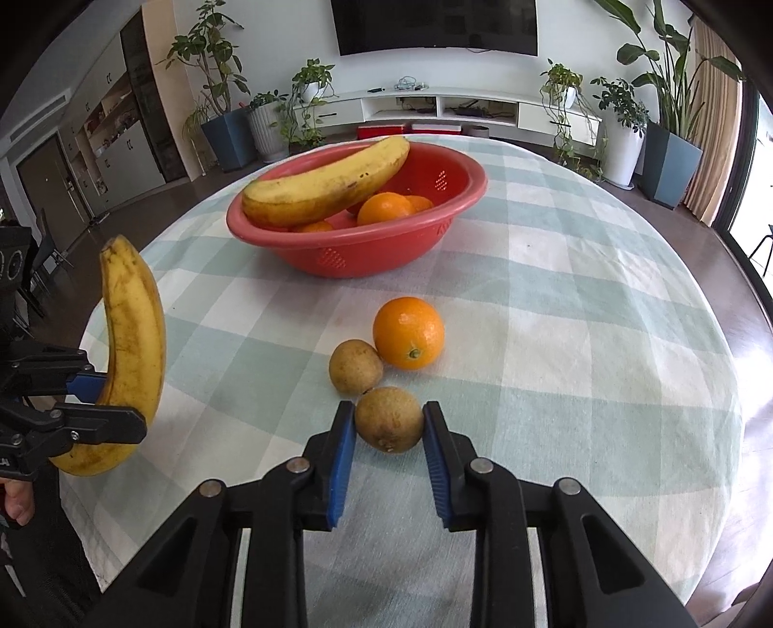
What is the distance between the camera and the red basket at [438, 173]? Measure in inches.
9.2 in from the camera.

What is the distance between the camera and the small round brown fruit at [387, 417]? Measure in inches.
4.1 in from the camera.

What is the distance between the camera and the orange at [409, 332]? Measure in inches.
5.4 in from the camera.

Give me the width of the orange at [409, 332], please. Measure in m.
I'd put it at 0.034 m.

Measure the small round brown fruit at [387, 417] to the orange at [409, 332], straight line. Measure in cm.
The distance is about 4.6 cm.

